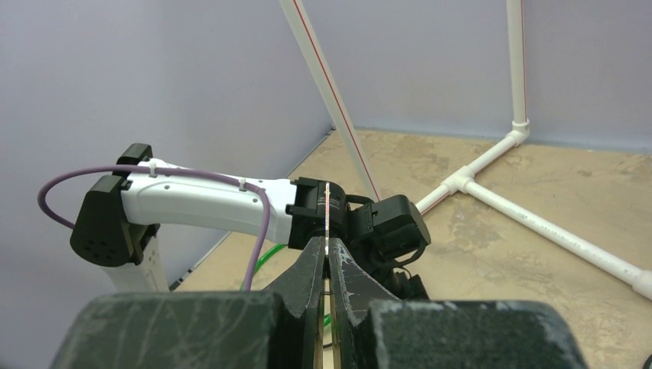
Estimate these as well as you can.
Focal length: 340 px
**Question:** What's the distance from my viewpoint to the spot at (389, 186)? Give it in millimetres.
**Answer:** 803 millimetres

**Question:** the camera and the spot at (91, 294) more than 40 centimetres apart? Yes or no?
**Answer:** Yes

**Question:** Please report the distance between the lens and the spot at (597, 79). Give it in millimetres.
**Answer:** 588 millimetres

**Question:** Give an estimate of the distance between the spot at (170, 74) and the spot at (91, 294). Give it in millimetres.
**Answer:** 546 millimetres

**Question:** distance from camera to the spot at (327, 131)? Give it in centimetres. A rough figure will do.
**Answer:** 119 centimetres

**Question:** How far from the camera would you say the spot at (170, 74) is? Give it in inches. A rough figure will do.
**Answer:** 31 inches

